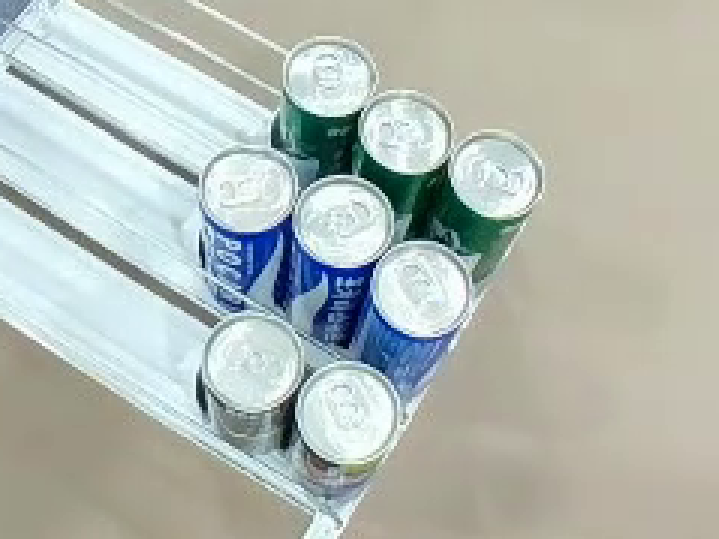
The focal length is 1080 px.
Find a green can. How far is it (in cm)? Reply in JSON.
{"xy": [401, 155], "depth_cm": 56.2}
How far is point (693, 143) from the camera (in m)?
0.731
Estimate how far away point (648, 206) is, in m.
0.710
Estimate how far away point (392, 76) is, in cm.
74.6
